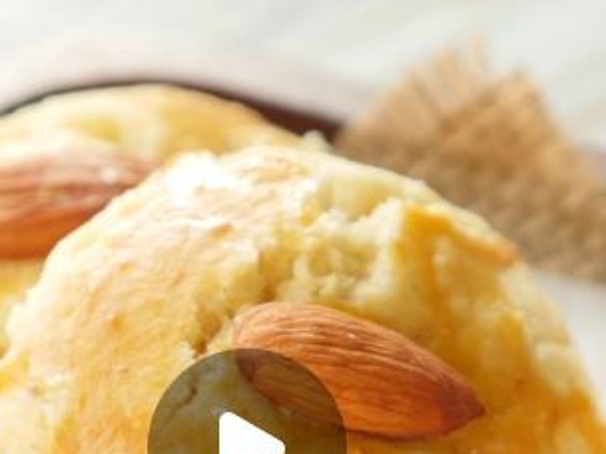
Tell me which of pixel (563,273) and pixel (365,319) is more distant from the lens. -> pixel (563,273)
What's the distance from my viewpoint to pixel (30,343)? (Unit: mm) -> 257mm
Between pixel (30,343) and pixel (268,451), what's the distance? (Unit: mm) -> 26mm
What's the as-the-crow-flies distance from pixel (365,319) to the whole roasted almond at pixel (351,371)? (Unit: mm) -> 9mm
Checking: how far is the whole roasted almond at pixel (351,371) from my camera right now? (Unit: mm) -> 244mm
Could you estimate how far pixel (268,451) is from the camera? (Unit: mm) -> 245mm
